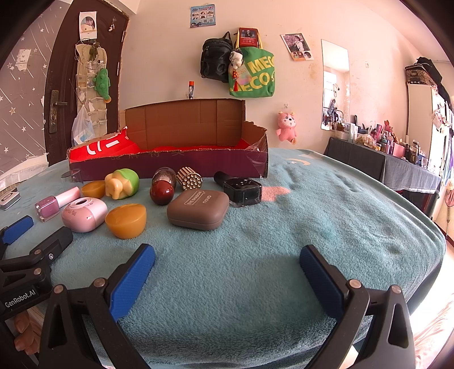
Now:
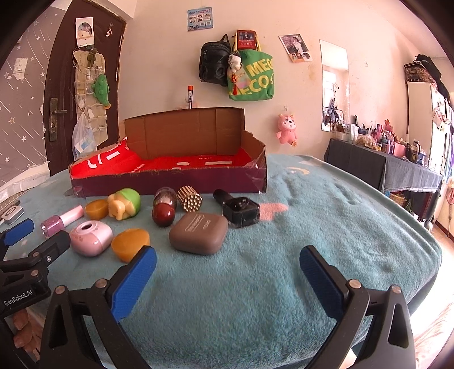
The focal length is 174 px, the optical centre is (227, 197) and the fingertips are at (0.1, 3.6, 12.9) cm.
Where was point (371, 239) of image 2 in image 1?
[375, 223]
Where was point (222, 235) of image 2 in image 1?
[223, 211]
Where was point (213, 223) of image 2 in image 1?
[214, 198]
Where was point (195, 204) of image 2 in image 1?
[195, 185]
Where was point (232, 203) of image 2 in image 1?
[233, 182]
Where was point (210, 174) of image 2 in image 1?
[211, 156]
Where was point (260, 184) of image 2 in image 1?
[261, 168]
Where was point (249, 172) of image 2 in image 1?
[250, 155]
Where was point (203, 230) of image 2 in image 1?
[203, 204]
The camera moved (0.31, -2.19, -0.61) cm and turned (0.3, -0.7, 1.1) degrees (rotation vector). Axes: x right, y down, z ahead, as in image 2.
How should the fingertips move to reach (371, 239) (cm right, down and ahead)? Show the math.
Match in image 1: (375, 223)
Lens distortion: too large to triangulate
Depth ≈ 14.5 cm
Right of the camera ≈ 16.5 cm
Down from the camera ≈ 4.9 cm
Offset = (right, down, depth) - fingertips = (16.5, 4.9, 14.5) - (0.1, 3.6, 12.9) = (16.4, 1.3, 1.6) cm
Between the fingers? no
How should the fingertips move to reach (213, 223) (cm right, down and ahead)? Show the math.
Match in image 1: (214, 198)
Lens distortion: small
With the camera's turn undone = (214, 198) rotated by (-0.3, 0.7, -1.1) degrees = (216, 199)
Parallax in y = 199 - 223 = -24 px
Pixels from centre = 199 - 197 = 2 px
Depth = (focal length × move down - pixels from centre × move ahead) / parallax = (174 × (-2.19) - 2 × (-0.61)) / (-24) = (-381.06 - (-1.22)) / (-24) = -379.84 / (-24) = 15.8 cm
Right of the camera = (x - centre x) × depth / focal length = (213 - 227) × 15.8 / 174 = -1.3 cm
Down from the camera = (y - centre y) × depth / focal length = (223 - 197) × 15.8 / 174 = 2.4 cm
Offset = (right, down, depth) - fingertips = (-1.3, 2.4, 15.8) - (0.1, 3.6, 12.9) = (-1.4, -1.2, 2.9) cm
Between the fingers? no
